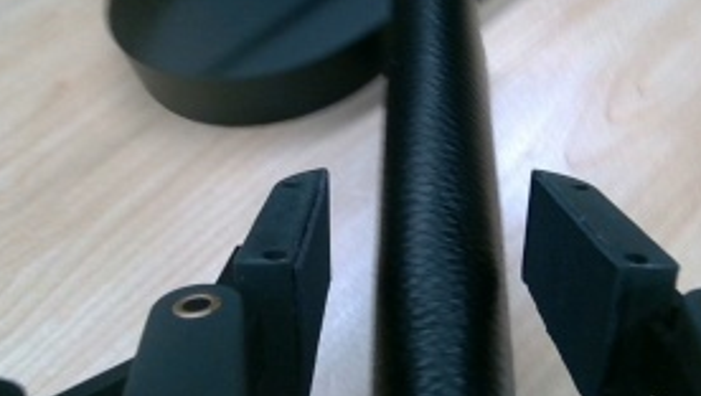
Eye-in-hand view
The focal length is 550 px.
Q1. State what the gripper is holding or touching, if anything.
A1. The gripper does not appear to be holding or touching anything.

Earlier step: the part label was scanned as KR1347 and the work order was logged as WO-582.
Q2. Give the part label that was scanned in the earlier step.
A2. The scanned part label was KR1347.

Q3. Work out how far the spot at <400, 295> is from the camera's viewpoint. (Unit: millimeters)
A3. approximately 92mm

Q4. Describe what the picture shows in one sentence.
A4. Two black gripper jaws sit on either side of a black textured cylindrical object, with a round dark object behind it, above a light wood-grain surface.

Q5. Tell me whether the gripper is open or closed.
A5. It is open.

Q6. At what distance from the camera does the spot at <407, 176> appear, in millimeters?
A6. approximately 111mm

Q7. distance camera the spot at <435, 211>
(Unit: millimeters)
A7. approximately 100mm

Q8. What distance separates the spot at <326, 392> from the camera, in millimeters?
A8. approximately 180mm

